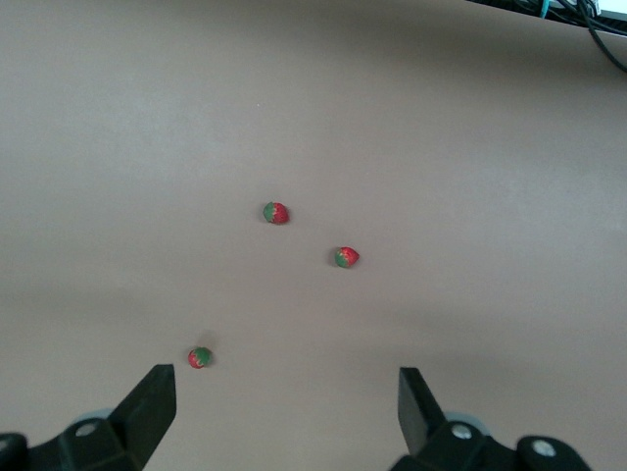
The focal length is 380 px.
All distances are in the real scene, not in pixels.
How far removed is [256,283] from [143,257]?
18.0 cm

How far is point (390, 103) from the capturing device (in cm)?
57.1

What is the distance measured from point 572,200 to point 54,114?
808 mm

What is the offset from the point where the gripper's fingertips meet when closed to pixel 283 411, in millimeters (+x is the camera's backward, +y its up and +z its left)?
(-445, -222, 41)

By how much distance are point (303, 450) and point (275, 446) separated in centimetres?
4.5

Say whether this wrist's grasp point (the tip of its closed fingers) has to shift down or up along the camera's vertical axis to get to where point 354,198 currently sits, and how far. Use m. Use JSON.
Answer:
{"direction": "up", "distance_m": 0.118}

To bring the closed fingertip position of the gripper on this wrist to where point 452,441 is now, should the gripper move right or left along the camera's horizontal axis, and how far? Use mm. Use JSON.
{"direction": "right", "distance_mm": 47}

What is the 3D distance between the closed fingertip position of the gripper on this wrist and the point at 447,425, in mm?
73

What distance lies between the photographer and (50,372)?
599 millimetres

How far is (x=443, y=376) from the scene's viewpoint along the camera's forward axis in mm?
607

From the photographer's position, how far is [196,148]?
57.5 cm

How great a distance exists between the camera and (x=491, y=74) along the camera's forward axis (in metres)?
0.569

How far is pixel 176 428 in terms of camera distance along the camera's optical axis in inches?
24.00

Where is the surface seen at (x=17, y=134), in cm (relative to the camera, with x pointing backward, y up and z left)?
(-57.1, 15.5, 45.4)

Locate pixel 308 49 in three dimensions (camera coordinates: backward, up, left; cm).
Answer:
(-56.4, 28.0, 1.2)

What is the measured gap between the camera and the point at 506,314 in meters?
0.600

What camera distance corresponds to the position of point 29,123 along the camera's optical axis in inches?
22.43

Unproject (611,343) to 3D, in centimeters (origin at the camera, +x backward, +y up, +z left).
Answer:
(-60.5, -17.2, -47.6)

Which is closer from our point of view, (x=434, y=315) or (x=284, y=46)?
(x=284, y=46)

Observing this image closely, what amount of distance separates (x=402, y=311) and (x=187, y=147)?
41.7cm

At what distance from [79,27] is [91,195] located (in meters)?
0.248

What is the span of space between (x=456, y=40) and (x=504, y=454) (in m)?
0.604

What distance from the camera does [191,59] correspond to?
56.3cm
